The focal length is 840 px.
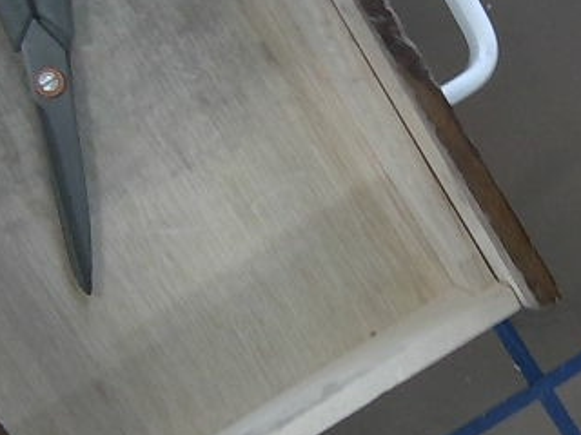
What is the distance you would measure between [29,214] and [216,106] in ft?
0.272

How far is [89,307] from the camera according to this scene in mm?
336

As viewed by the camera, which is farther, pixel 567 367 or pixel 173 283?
pixel 567 367

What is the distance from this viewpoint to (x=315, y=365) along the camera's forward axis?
1.097ft

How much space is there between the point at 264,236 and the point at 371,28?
0.100 m

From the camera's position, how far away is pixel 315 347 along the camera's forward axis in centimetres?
33.4

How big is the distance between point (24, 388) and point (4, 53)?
12.9cm

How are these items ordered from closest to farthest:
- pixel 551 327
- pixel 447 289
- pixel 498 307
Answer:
pixel 498 307, pixel 447 289, pixel 551 327

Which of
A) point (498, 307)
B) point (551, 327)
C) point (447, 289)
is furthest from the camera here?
point (551, 327)

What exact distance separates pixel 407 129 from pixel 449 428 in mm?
224

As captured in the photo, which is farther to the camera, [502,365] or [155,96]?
[502,365]

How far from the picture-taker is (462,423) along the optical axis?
0.458 meters

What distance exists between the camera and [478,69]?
0.302 m

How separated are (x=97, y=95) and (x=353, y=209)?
0.108 meters

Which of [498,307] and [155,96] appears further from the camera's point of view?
[155,96]

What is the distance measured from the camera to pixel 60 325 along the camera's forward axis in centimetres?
33.6

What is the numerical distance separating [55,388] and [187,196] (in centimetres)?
9.1

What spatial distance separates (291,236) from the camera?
334mm

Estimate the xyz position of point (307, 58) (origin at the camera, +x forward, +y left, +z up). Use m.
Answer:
(0.330, -0.007, 0.062)

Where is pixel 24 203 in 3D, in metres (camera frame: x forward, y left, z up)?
(0.335, 0.101, 0.005)

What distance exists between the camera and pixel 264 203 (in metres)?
0.334

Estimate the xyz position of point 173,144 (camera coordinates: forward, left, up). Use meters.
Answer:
(0.334, 0.045, 0.028)

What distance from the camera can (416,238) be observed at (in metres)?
0.331
